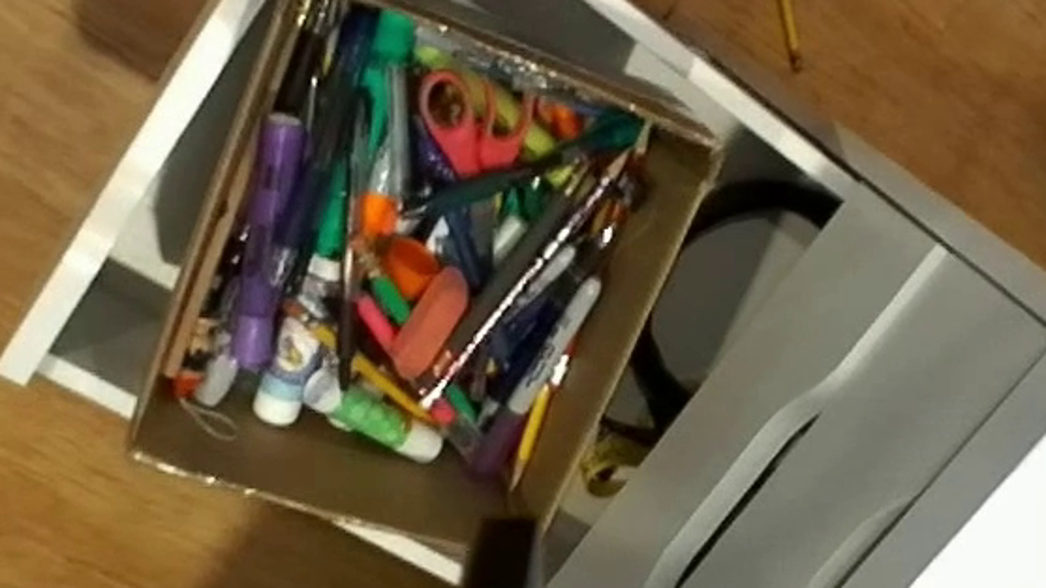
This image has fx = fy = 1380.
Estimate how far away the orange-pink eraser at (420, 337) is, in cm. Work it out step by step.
Real size ~ 5.6 cm
Edges: (398, 372), (461, 276)
Size in pixels = sqrt((461 - 398)**2 + (372 - 276)**2) = 115 px
Distance = focal length * real size / size in pixels = 1380 * 5.6 / 115 = 67.2 cm
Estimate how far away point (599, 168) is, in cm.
67.2
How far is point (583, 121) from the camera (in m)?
0.689
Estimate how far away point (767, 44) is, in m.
1.171
